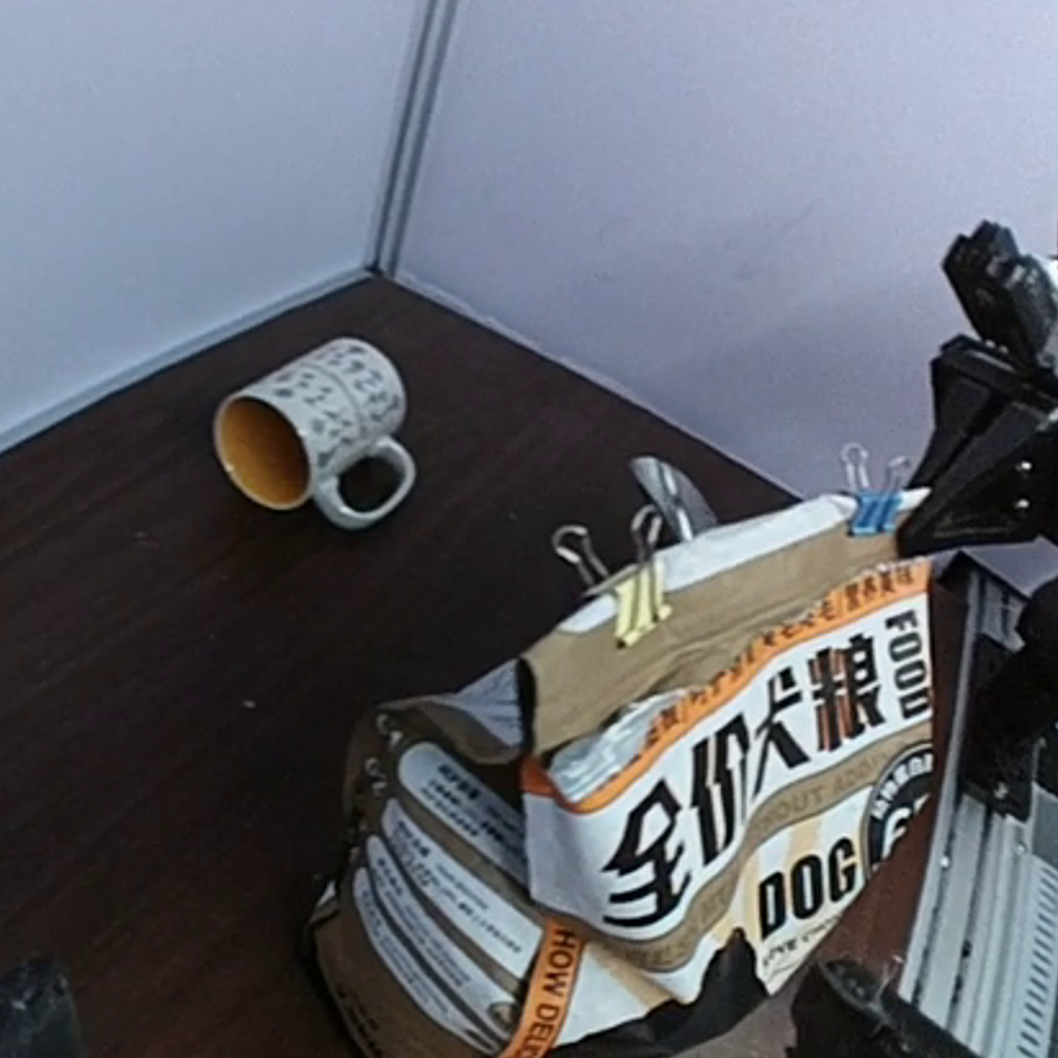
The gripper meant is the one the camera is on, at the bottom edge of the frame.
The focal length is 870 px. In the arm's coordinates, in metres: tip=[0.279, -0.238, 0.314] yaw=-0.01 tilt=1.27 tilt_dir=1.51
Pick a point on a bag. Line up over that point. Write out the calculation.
Bag: pixel (608, 840)
Where the gripper would land: below the image
Error right in the image ≈ 0.059 m
Error up in the image ≈ 0.080 m
Image right, in the arm's axes = (cos(yaw), sin(yaw)) = (cos(-0.01), sin(-0.01)) = (1.000, -0.010)
Image up, in the arm's axes = (-sin(yaw), cos(yaw)) = (0.010, 1.000)
Move = error right × image right + error up × image up = 0.059 × (1.000, -0.010) + 0.080 × (0.010, 1.000) = (0.060, 0.079) m
Target = tip + move = (0.279, -0.238) + (0.060, 0.079) = (0.339, -0.159) m
Length of the move = √(0.060² + 0.079²) = 0.099 m
Lined up to begin with (within 0.02 m)? 0.099 ≥ 0.02, so no
